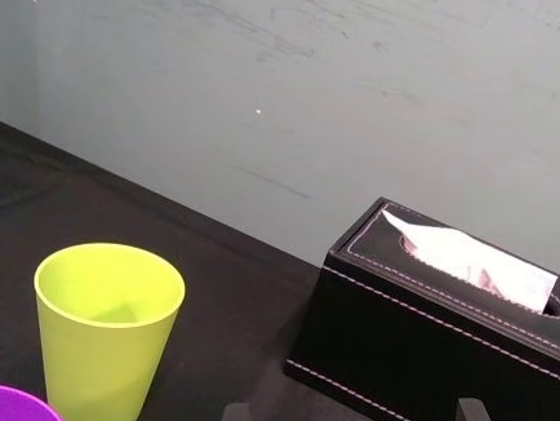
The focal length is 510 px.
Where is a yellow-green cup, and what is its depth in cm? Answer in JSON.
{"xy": [111, 297], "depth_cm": 26.0}
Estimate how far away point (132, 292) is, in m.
0.26
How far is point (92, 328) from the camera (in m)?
0.20
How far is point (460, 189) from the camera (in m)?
0.65
